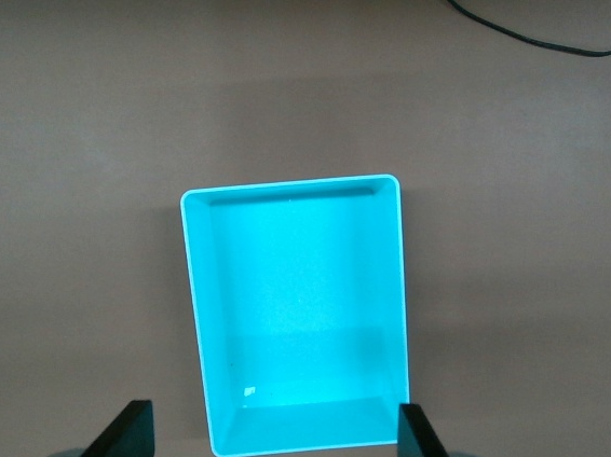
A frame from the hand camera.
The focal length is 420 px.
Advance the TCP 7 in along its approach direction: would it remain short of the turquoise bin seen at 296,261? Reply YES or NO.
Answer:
YES
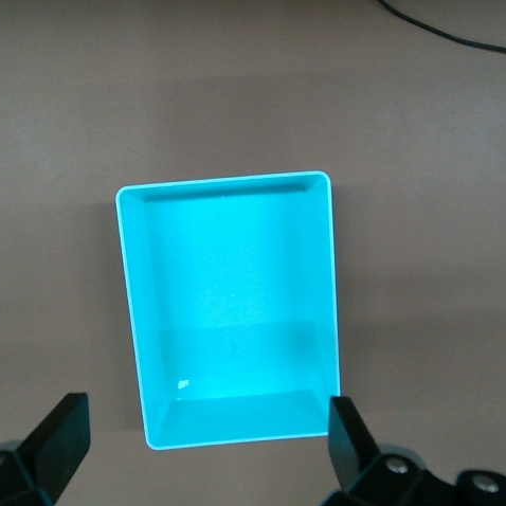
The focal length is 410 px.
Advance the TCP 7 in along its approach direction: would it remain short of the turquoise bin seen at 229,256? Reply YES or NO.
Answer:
YES
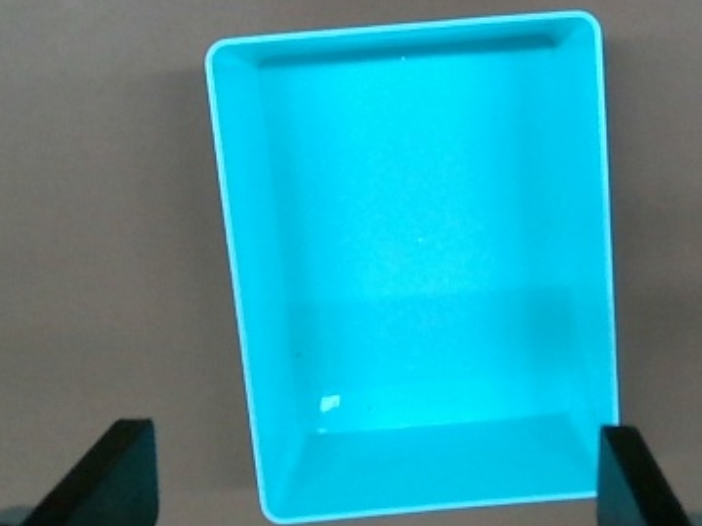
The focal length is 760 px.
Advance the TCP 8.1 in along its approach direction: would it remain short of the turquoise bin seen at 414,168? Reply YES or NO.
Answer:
YES
